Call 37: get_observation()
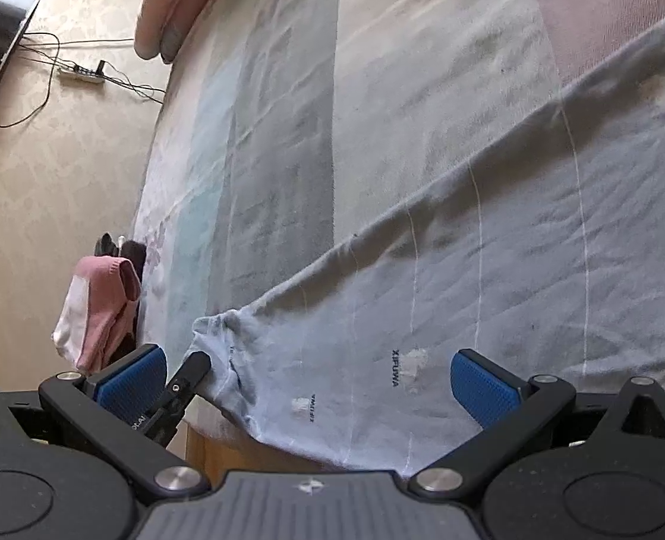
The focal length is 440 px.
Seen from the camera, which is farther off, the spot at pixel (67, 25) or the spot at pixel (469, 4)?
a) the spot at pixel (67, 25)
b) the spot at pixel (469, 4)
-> a)
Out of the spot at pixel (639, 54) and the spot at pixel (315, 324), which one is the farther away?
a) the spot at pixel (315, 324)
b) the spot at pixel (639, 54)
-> a)
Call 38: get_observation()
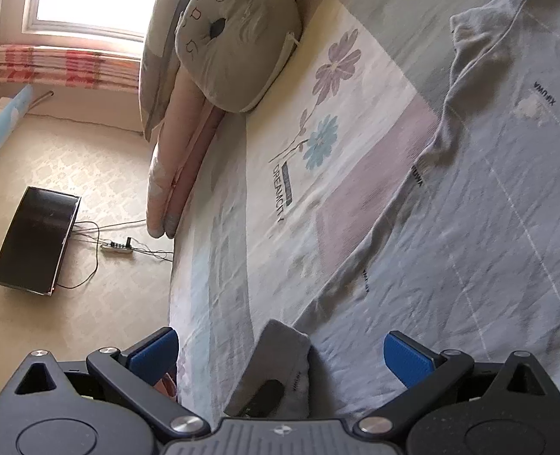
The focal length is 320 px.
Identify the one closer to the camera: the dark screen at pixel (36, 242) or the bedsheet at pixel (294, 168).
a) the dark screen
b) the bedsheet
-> b)
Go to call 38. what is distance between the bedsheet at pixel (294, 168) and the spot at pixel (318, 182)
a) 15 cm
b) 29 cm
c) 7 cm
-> c)
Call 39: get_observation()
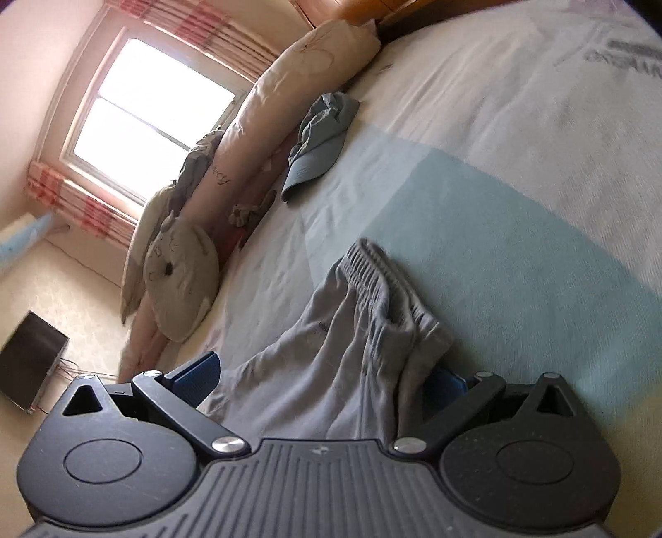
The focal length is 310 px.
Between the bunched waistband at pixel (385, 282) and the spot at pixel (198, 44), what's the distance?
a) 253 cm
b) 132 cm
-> a)
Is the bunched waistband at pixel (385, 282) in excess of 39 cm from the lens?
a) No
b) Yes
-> a)
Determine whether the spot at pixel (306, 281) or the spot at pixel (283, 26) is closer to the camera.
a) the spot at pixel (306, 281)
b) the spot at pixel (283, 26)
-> a)
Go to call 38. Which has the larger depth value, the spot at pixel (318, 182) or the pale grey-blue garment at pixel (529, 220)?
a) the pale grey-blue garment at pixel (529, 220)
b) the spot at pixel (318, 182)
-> b)
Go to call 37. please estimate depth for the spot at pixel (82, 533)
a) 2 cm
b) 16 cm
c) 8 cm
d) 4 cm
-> d)
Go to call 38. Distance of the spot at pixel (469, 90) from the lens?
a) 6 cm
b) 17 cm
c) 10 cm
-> b)
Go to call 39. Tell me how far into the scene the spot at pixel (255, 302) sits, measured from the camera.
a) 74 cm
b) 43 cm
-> b)
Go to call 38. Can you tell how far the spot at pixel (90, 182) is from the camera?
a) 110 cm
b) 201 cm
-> b)
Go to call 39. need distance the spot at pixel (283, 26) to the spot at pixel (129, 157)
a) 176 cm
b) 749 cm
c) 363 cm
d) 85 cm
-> a)
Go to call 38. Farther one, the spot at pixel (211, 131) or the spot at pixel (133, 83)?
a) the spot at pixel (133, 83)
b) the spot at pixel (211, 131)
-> a)
